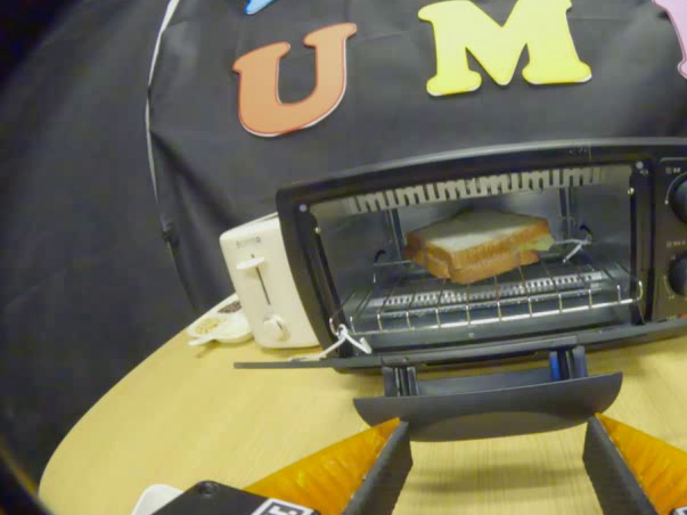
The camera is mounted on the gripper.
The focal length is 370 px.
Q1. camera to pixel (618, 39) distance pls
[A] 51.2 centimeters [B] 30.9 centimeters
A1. A

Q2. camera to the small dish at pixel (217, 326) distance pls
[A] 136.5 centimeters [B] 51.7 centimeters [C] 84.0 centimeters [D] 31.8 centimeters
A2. B

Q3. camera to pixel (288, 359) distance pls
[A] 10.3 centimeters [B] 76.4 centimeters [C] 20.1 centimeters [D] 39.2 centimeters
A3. D

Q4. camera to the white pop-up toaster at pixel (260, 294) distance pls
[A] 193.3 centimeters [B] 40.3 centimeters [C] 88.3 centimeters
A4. B

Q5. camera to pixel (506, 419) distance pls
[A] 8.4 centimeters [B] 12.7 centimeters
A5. B

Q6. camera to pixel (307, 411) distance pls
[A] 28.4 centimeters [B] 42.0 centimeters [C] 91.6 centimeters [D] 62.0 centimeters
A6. A

